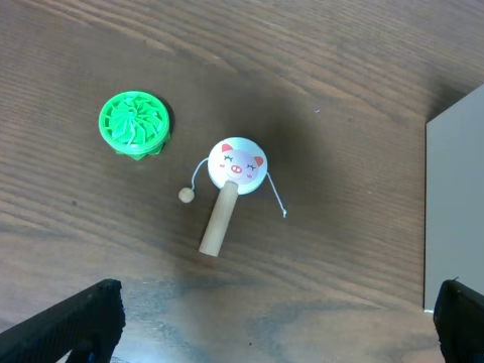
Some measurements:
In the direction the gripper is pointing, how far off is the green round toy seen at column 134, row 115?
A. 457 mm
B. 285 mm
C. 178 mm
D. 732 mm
C
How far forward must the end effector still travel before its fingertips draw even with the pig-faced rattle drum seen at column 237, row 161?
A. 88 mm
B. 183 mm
B
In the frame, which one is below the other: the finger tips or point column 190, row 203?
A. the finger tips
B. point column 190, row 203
A
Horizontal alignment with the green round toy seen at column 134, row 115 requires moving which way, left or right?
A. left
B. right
A
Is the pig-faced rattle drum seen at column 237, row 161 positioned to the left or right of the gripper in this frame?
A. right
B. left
B
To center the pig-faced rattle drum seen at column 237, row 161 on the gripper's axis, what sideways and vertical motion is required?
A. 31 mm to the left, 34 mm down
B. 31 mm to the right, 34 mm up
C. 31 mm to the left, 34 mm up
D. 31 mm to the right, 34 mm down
A
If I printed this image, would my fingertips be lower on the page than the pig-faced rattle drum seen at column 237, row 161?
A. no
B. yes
B
